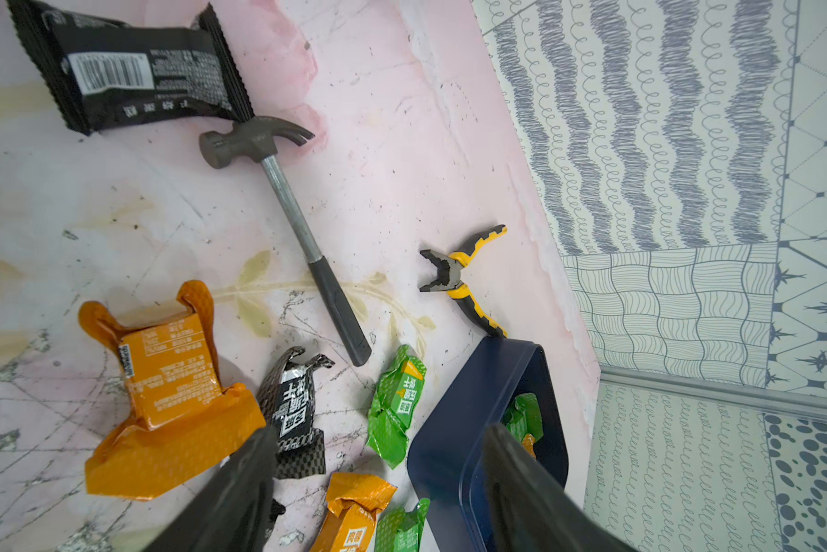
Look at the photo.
* **the black packet located at x=124, y=75 relative offset (hand frame):** 4.2 inches to the left, then 3.8 inches up, then 3.4 inches forward
* **fingertip distance (the orange packet located at x=359, y=495):** 5.9 inches
* **the pliers located at x=451, y=263 offset left or right:** 2.8 inches to the right
* **required lateral move for the green cookie packet located at x=399, y=386:** right
